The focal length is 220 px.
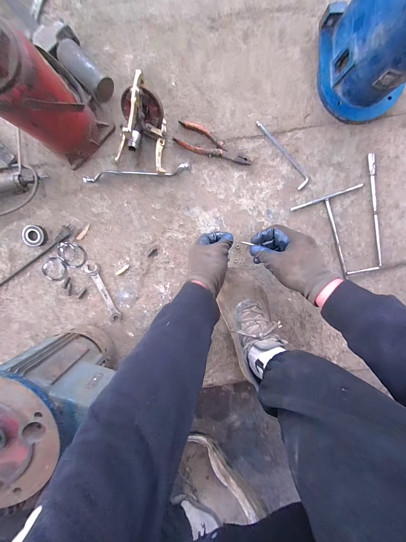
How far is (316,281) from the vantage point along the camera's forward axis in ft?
1.099

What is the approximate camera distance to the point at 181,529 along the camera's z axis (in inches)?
17.24

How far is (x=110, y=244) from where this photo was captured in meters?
0.536

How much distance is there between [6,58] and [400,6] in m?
0.579

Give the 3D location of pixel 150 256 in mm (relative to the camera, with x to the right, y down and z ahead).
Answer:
(-132, -36, 545)

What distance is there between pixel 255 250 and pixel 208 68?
44.0cm

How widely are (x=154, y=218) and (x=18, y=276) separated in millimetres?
377

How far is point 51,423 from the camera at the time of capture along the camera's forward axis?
29.3 cm

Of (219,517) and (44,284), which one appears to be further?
(44,284)

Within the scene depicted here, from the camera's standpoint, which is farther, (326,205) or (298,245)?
(326,205)

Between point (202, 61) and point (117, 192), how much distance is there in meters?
0.353

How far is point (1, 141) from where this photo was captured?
19.74 inches

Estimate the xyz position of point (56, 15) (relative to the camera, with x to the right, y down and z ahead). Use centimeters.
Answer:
(-32.7, -56.8, 48.0)

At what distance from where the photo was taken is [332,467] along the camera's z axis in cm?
19.5

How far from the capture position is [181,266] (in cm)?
55.0

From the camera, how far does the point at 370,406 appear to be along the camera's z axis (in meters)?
0.216

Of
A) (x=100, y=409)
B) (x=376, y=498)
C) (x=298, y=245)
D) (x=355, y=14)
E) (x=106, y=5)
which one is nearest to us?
(x=376, y=498)

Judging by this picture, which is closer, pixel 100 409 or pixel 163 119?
pixel 100 409

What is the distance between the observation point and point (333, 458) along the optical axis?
0.199 meters

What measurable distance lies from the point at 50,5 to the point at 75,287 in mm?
630

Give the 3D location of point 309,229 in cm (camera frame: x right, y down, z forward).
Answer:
(26.9, -10.5, 54.2)

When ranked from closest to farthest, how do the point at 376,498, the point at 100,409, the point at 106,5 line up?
the point at 376,498, the point at 100,409, the point at 106,5

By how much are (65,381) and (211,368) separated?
1.120 feet
